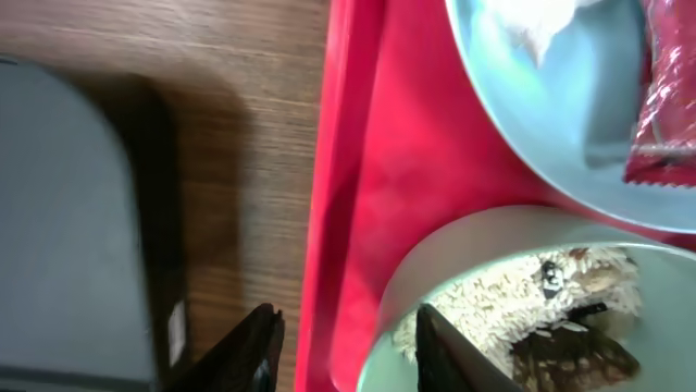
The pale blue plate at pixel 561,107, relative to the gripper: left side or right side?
Right.
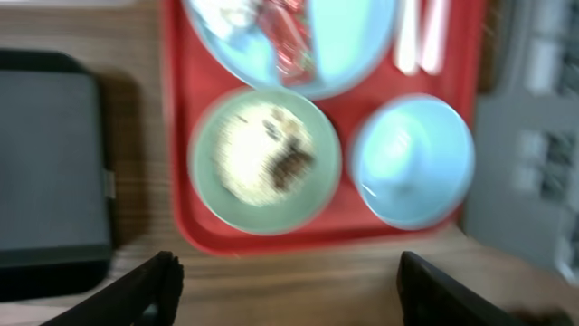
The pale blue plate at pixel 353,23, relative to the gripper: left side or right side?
Right.
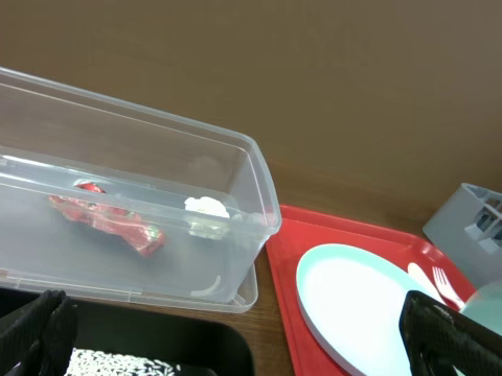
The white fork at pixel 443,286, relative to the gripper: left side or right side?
Right.
